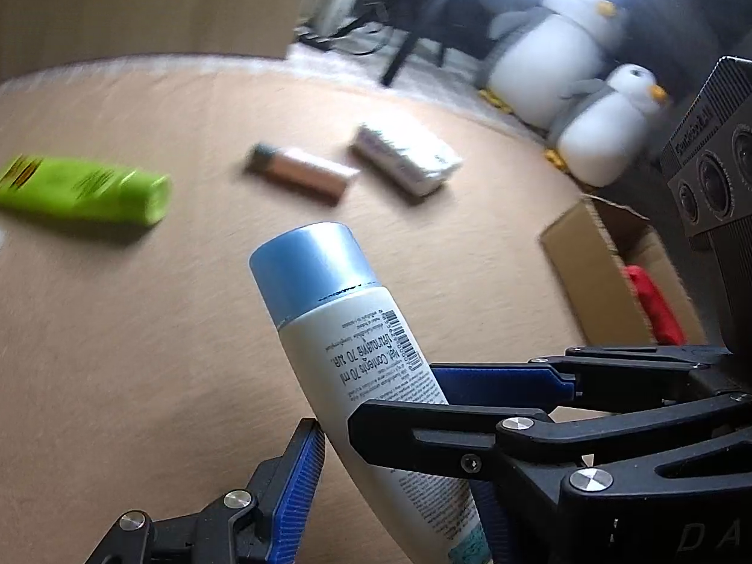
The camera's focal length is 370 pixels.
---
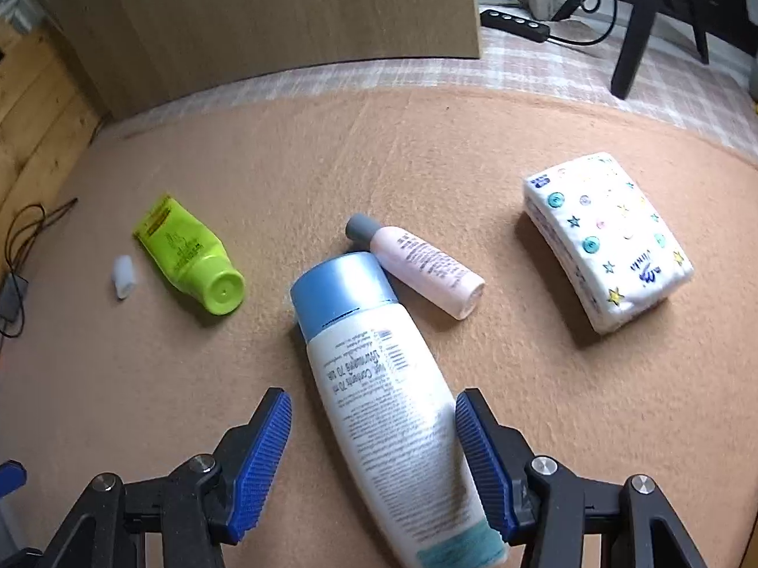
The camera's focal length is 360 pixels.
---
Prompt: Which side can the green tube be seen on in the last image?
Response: left

